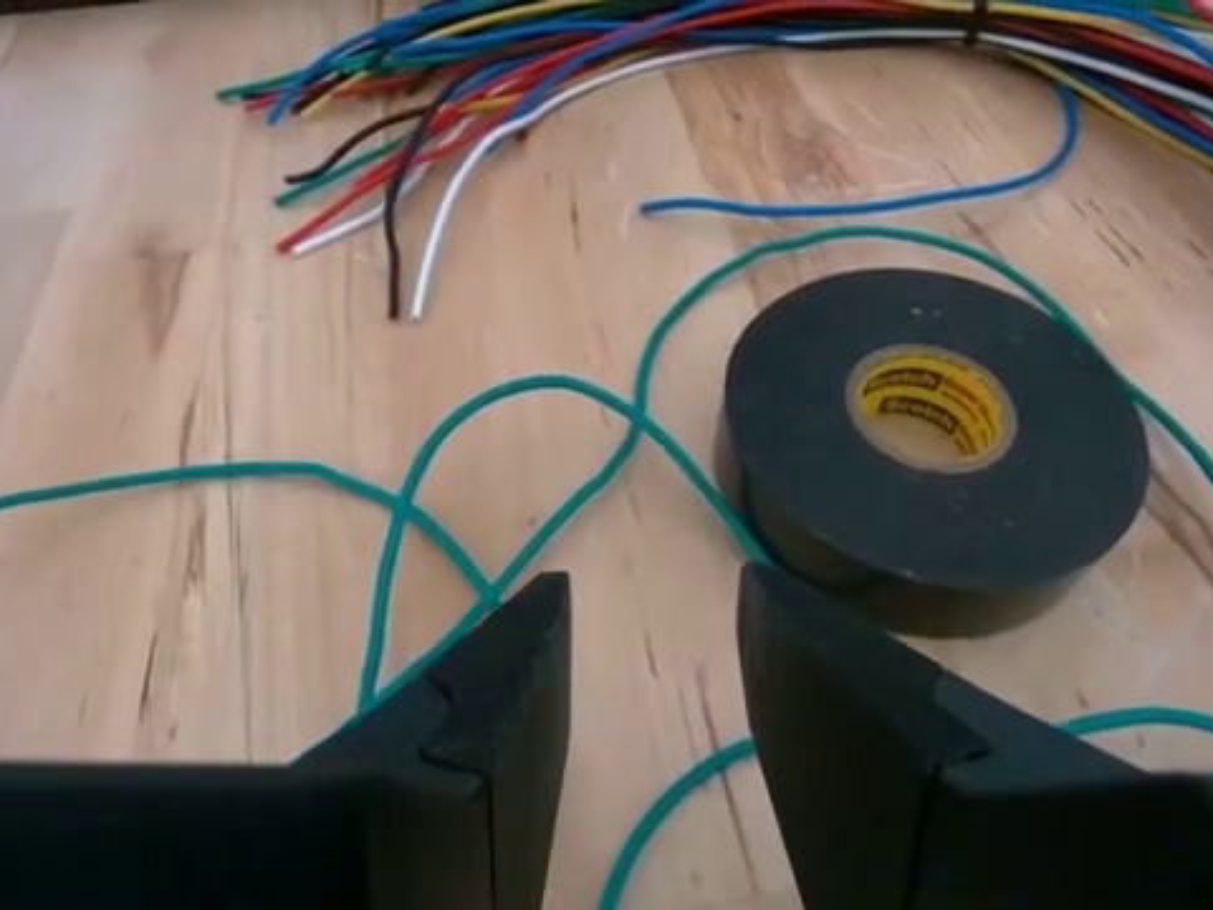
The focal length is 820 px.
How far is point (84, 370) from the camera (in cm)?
18.9
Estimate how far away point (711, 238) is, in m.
0.210
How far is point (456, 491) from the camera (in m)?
0.167
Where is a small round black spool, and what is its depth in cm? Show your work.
Pixel: (951, 534)
Edges: (739, 340), (1105, 549)
Apparent size = √((1105 − 739)² + (549 − 340)²) = 421 px
Actual size ≈ 7.4 cm
Depth = focal length × actual size ÷ apparent size = 820 × 7.4 ÷ 421 = 14.4 cm
